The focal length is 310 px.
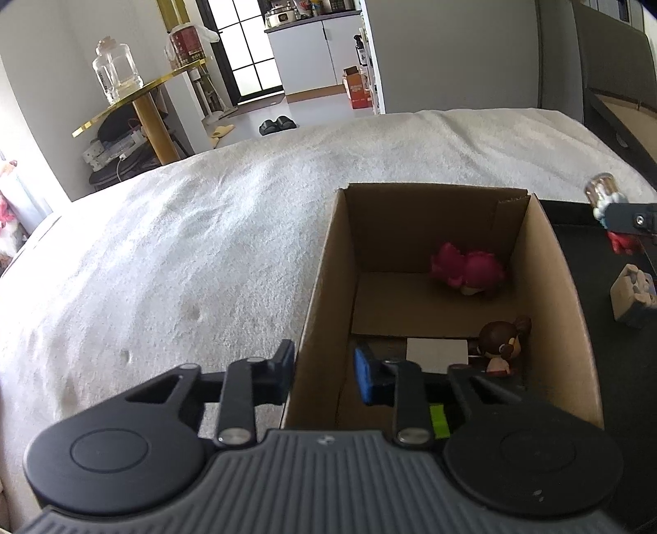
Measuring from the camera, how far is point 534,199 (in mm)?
166

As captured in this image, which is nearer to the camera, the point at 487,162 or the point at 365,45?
the point at 487,162

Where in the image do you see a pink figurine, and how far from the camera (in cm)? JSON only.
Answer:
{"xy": [468, 269], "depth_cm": 20.7}

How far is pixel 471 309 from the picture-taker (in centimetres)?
21.3

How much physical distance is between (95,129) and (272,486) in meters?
1.83

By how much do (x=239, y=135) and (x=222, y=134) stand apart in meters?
0.19

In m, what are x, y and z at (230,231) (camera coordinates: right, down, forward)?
(-0.119, -0.054, 0.383)

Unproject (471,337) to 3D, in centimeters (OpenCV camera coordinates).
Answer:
(10.8, 4.8, 20.0)

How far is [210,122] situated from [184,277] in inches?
107.36

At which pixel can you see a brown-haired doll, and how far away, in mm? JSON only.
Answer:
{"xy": [502, 345], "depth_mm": 166}

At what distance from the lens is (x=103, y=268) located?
1.367 feet

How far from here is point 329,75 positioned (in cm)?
213.2

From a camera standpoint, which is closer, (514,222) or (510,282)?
(514,222)

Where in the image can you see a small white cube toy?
[635, 298]

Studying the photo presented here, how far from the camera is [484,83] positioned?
1.12 meters

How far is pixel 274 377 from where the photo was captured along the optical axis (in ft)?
0.32

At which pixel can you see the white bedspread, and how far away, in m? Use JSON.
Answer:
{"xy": [205, 246], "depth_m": 0.373}

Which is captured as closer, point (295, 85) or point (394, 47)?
point (394, 47)

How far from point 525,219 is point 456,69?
138.1 centimetres

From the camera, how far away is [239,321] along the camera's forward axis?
0.27 metres

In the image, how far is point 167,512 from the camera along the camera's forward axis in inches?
1.38
